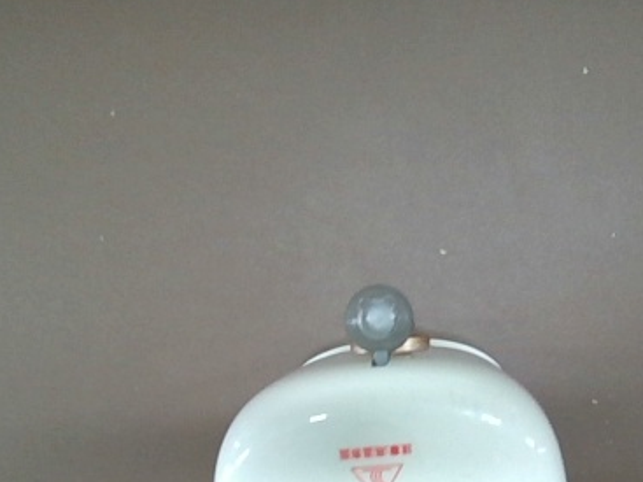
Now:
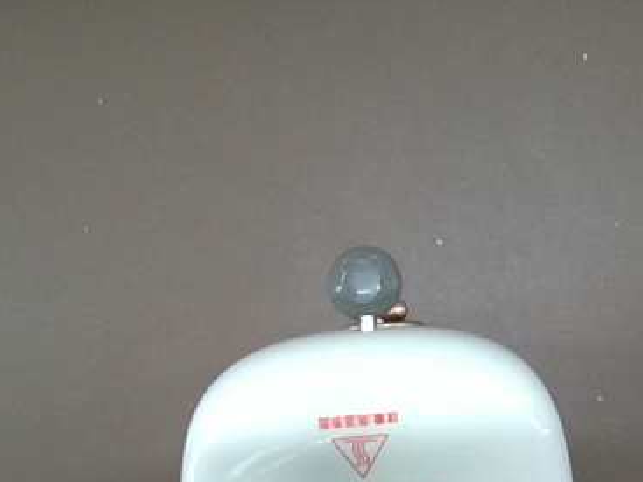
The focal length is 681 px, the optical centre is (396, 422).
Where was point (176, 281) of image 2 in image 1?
[189, 288]
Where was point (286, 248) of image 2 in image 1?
[296, 256]
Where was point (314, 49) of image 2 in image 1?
[321, 62]
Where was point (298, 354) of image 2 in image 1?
[320, 389]
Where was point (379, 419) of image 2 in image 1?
[394, 450]
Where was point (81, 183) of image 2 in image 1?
[96, 193]
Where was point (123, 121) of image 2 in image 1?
[135, 132]
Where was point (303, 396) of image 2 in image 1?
[326, 429]
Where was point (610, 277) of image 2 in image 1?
[606, 286]
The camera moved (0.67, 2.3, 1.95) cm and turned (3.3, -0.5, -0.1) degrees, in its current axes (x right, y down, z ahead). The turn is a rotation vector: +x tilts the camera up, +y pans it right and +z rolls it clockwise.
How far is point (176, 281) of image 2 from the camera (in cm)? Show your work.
Match in image 1: (189, 288)
Lens distortion: small
Without the rotation = (189, 288) rotated by (-3.3, 0.5, 0.1) degrees = (198, 328)
Disparity in y = 328 − 281 = 47 px
Pixels from centre = 328 − 422 = -94 px
Depth = (focal length × move down − pixels from centre × move ahead) ÷ disparity = (681 × 2.3 − (-94) × 1.95) ÷ 47 = (1566.3 − (-183.3)) ÷ 47 = 1749.6 ÷ 47 = 37.2 cm
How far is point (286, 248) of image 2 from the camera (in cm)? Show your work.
Match in image 1: (296, 256)
Lens distortion: small
Without the rotation = (296, 256) rotated by (-3.3, 0.5, 0.1) degrees = (304, 297)
Disparity in y = 297 − 248 = 49 px
Pixels from centre = 297 − 422 = -125 px
Depth = (focal length × move down − pixels from centre × move ahead) ÷ disparity = (681 × 2.3 − (-125) × 1.95) ÷ 49 = (1566.3 − (-243.75)) ÷ 49 = 1810.05 ÷ 49 = 36.9 cm
